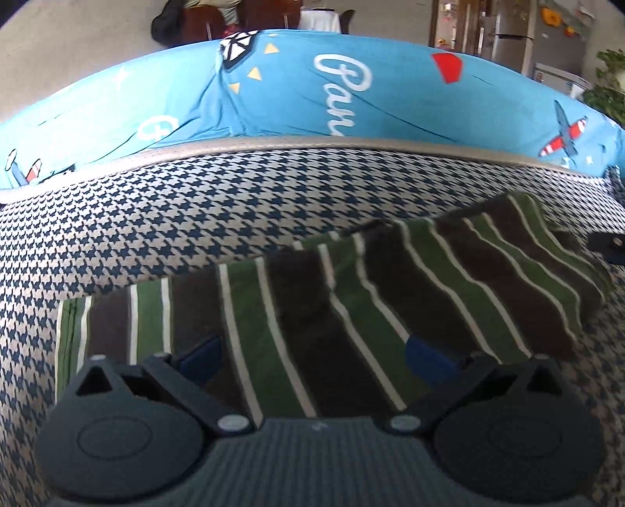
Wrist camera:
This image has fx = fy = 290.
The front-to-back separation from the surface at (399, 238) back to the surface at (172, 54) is 3.3 inches.
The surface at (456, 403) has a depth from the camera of 2.5 inches.
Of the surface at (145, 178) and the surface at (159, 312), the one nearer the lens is the surface at (159, 312).
